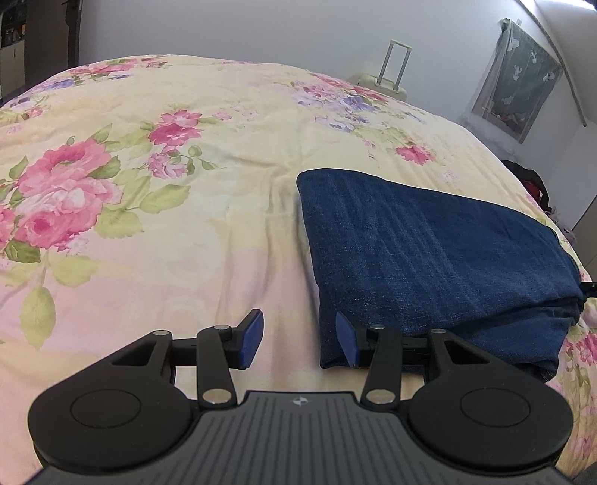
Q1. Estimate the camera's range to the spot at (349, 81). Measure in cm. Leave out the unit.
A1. 175.1

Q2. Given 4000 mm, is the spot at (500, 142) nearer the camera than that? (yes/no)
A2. Yes.

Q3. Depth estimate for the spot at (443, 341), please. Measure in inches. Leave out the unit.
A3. 3.4

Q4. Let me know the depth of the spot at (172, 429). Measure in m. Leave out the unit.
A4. 0.046

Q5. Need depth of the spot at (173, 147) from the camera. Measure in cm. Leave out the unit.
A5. 31.5

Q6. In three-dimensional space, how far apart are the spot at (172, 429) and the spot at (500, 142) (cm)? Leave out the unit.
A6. 305.7

